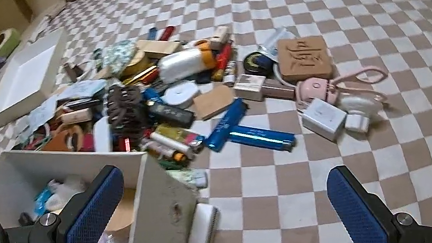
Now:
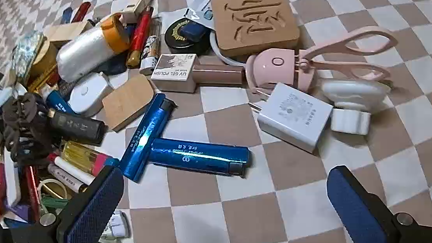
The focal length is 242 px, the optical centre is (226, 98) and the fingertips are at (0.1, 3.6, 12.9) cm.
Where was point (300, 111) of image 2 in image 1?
[327, 114]
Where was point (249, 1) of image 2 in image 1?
[301, 46]
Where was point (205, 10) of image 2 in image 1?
[272, 49]
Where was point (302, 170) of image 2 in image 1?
[325, 150]
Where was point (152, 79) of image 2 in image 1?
[234, 89]
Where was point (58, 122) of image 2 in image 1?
[157, 109]
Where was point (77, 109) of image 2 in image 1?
[171, 102]
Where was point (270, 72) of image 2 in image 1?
[311, 91]
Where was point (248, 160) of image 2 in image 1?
[293, 142]
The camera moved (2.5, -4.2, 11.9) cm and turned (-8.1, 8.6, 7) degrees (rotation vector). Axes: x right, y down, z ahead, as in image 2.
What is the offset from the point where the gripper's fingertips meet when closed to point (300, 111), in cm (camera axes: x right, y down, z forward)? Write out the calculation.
Same point in image 1: (327, 114)
Lens distortion: small
Without the rotation = (327, 114) rotated by (8.1, -8.6, -7) degrees = (286, 70)
Disparity in y = 70 − 111 = -41 px
Pixels from centre = 70 − 98 = -28 px
Depth = (focal length × move down − pixels from centre × move ahead) / disparity = (242 × (-4.2) − (-28) × 11.9) / (-41) = (-1016.4 − (-333.2)) / (-41) = -683.2 / (-41) = 16.7 cm
Right of the camera ≈ 5.3 cm
Down from the camera ≈ 0.9 cm
From the fingertips = (right, down, depth) − fingertips = (5.3, 0.9, 16.7) − (0.1, 3.6, 12.9) = (5.2, -2.7, 3.8) cm
Between the fingers? no
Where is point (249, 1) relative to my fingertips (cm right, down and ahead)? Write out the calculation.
Same point in image 1: (301, 46)
Lens distortion: small
Without the rotation = (301, 46) rotated by (8.1, -8.6, -7) degrees = (256, 4)
Disparity in x = 256 − 249 = 7 px, too small to triangulate
Depth by eye ≈ 21.9 cm
Right of the camera ≈ 2.2 cm
Down from the camera ≈ -9.4 cm
From the fingertips = (right, down, depth) − fingertips = (2.2, -9.4, 21.9) − (0.1, 3.6, 12.9) = (2.1, -13.0, 9.0) cm
Between the fingers? no
